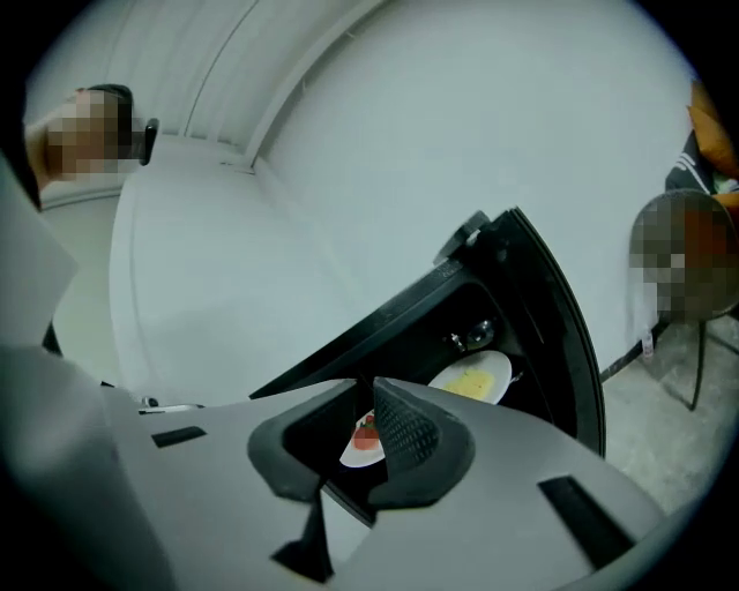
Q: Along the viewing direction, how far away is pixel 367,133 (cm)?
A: 72.2 cm.
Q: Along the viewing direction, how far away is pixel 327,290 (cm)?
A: 105.5 cm.
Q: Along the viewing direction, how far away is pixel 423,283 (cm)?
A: 18.6 cm.
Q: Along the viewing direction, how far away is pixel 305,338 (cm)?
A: 78.4 cm.
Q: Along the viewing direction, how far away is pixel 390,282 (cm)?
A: 85.6 cm.
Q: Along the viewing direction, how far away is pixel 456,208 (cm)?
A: 64.4 cm.
